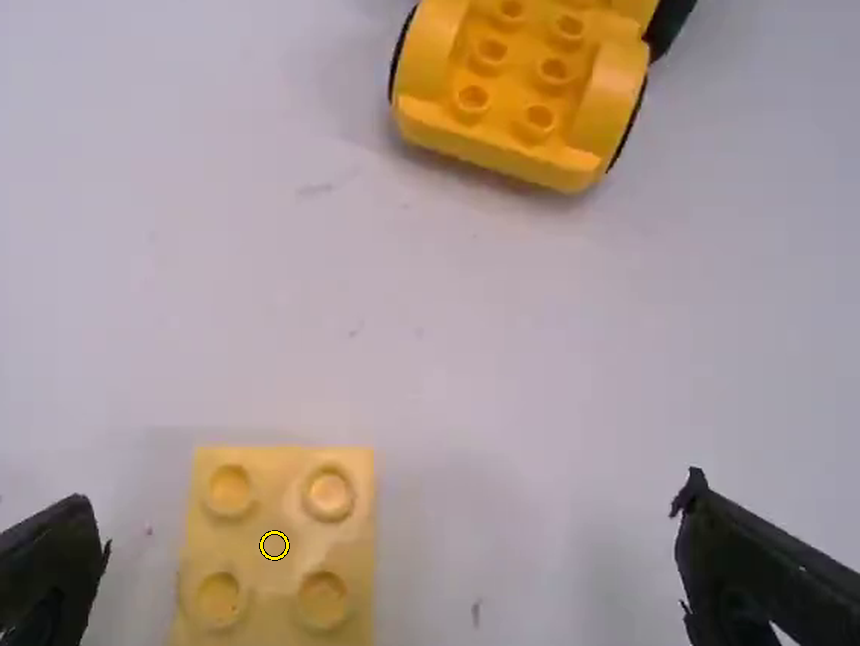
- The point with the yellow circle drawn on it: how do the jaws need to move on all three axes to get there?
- 19 mm left, 5 mm down, 0 mm back
